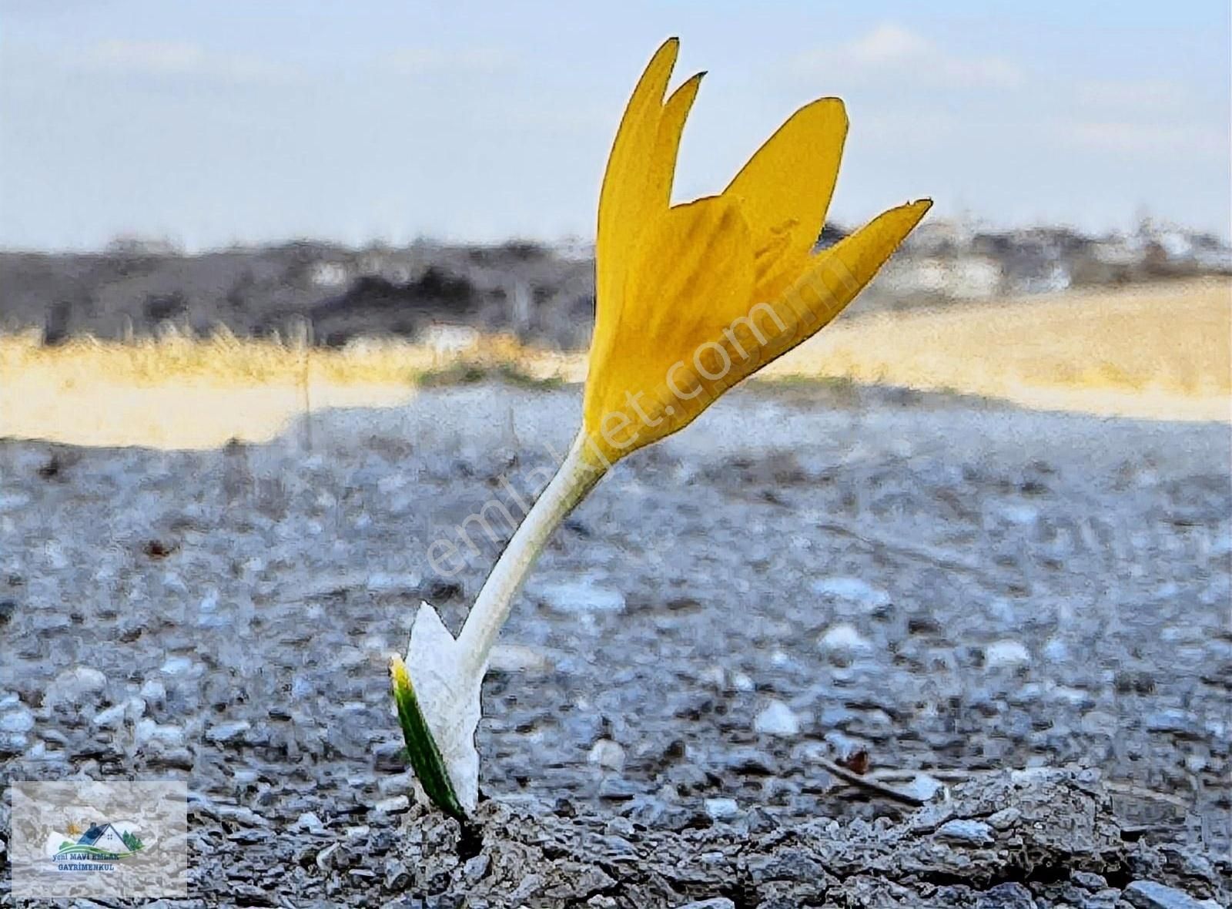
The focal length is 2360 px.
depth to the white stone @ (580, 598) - 460 mm
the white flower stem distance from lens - 261 mm
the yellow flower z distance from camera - 249 mm
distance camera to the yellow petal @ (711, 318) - 250 mm
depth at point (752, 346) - 250 mm
